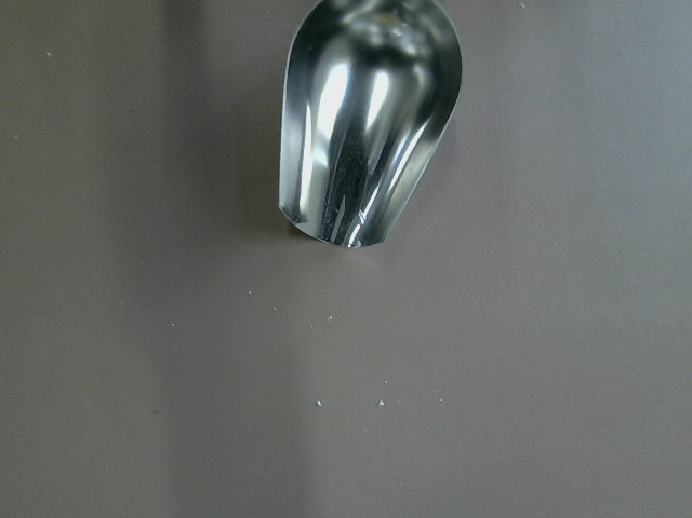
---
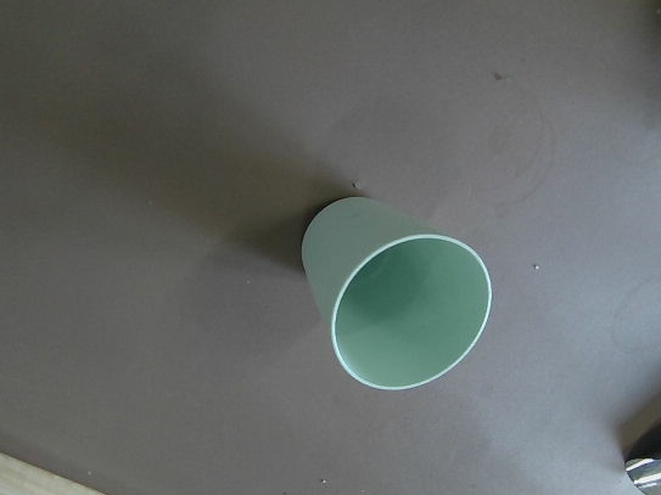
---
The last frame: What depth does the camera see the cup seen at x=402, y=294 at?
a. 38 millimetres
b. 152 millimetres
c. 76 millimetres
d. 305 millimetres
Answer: d. 305 millimetres
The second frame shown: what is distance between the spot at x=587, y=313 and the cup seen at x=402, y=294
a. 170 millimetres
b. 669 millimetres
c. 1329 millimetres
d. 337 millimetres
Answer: a. 170 millimetres
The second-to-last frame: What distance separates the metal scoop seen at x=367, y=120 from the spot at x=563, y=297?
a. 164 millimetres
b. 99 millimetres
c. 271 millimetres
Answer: a. 164 millimetres
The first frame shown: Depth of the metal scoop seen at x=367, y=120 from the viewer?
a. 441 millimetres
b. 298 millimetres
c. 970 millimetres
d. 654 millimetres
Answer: b. 298 millimetres
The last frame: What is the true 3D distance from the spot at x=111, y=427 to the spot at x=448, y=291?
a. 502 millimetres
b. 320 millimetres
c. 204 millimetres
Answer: c. 204 millimetres
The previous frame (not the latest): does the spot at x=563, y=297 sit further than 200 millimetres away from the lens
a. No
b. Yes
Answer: b. Yes
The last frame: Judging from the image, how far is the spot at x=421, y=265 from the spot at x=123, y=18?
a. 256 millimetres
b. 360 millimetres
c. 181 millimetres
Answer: c. 181 millimetres
